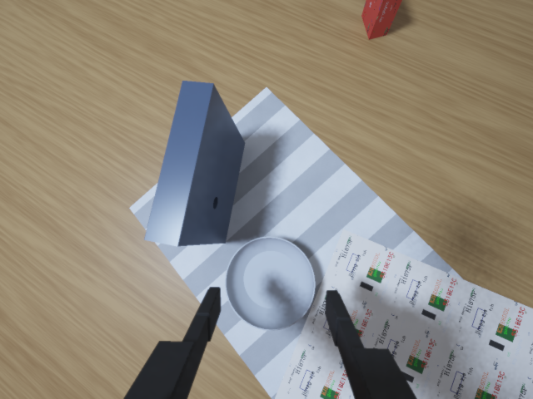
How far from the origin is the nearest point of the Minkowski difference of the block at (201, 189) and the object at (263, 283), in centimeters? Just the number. 2
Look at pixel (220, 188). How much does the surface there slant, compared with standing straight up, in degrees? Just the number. 0
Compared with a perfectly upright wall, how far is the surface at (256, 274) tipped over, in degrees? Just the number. 90
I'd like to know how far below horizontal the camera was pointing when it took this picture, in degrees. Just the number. 79
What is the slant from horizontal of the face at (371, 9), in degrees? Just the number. 90
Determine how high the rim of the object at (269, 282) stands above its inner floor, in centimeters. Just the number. 2
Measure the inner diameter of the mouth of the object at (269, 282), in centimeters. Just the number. 8
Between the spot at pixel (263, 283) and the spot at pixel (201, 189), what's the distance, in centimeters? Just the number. 12
